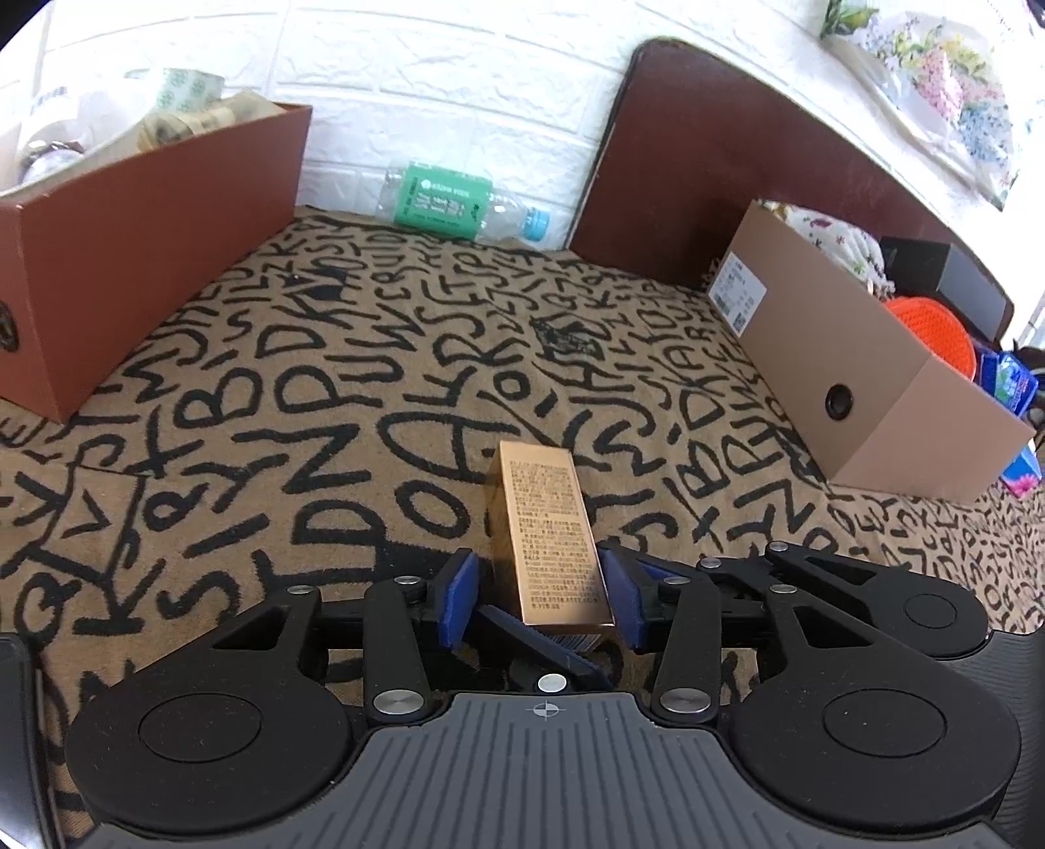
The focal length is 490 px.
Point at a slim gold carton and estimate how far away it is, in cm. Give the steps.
Position in the image: (552, 533)
Endpoints: (492, 552), (591, 528)
Apparent size = √((591 − 492)² + (552 − 528)²) = 102 px
Physical size ≈ 3.4 cm
Depth = focal length × physical size / apparent size = 490 × 3.4 / 102 = 16.3 cm
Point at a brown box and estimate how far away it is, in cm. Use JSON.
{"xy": [151, 241], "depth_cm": 16.8}
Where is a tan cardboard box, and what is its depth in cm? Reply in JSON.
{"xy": [868, 365], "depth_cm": 26.5}
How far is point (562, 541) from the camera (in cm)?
15.4
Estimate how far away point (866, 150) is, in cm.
40.6
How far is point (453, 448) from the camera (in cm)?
20.9
